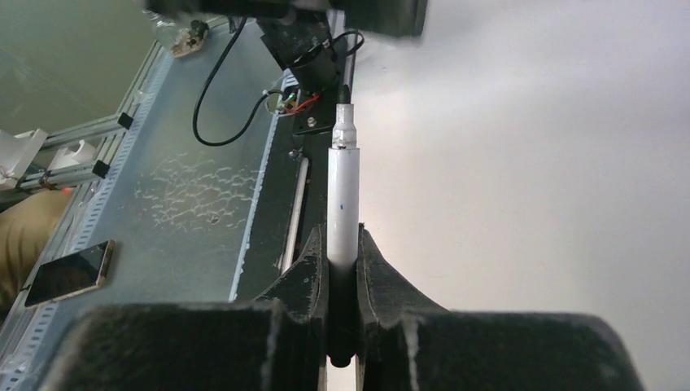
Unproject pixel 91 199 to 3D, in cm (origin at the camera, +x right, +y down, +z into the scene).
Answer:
(-48.4, 0.7, 65.6)

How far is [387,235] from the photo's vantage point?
1.294 ft

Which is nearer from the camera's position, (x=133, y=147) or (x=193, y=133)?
(x=193, y=133)

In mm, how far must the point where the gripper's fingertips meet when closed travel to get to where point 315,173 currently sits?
336

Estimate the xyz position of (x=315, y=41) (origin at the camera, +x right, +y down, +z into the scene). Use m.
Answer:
(-0.044, -0.207, 0.470)

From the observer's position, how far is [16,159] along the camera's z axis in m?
0.764

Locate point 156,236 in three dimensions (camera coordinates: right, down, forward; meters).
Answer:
(-0.293, 0.063, 0.535)

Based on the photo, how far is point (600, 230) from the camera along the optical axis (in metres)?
0.316

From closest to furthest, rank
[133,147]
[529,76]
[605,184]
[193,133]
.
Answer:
[605,184]
[529,76]
[193,133]
[133,147]

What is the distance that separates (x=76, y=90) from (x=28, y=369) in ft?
4.424

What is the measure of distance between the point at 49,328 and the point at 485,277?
0.623 metres

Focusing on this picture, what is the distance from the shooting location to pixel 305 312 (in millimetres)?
68

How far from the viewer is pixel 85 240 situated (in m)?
0.598

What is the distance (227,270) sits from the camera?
0.451 meters

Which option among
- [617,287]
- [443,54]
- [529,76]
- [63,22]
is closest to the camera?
[617,287]

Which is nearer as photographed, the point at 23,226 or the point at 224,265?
the point at 224,265

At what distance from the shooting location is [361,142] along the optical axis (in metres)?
0.478

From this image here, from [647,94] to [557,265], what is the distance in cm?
21.3

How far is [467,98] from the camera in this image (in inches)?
17.54

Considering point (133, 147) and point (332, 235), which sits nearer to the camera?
point (332, 235)

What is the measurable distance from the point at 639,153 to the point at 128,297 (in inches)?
25.18

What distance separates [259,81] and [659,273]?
0.609m

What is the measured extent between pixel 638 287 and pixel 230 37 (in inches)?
31.80

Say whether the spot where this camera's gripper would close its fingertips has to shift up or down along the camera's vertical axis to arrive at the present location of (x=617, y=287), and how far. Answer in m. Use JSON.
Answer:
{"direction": "down", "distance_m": 0.060}

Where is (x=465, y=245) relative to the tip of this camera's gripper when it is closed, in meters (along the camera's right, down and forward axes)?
(0.121, 0.034, 0.206)

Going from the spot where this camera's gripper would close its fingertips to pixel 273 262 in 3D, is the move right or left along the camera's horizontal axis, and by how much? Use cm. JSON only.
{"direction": "left", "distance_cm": 8.9}

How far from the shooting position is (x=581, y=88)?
0.392 m
